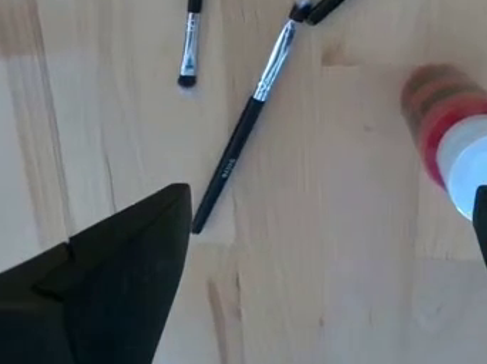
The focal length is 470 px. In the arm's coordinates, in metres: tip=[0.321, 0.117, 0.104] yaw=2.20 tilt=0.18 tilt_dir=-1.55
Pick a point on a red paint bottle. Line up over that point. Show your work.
Red paint bottle: at (474, 151)
Where the gripper would land: (353, 103)
Error right in the picture ≈ 0.034 m
Error up in the picture ≈ 0.009 m, ignoring height (the point only appears below the landing spot because of the viewpoint)
Picture right, in the arm's axes = (cos(yaw), sin(yaw)) = (cos(2.20), sin(2.20)) = (-0.589, 0.808)
Picture up, in the arm's axes = (-sin(yaw), cos(yaw)) = (-0.808, -0.589)
Move = error right × picture right + error up × picture up = 0.034 × (-0.589, 0.808) + 0.009 × (-0.808, -0.589) = (-0.027, 0.022) m
Target = tip + move = (0.321, 0.117) + (-0.027, 0.022) = (0.294, 0.139) m
Length of the move = √((-0.027)² + 0.022²) = 0.035 m
Lined up before moving (within 0.02 m)? 0.035 ≥ 0.02, so no
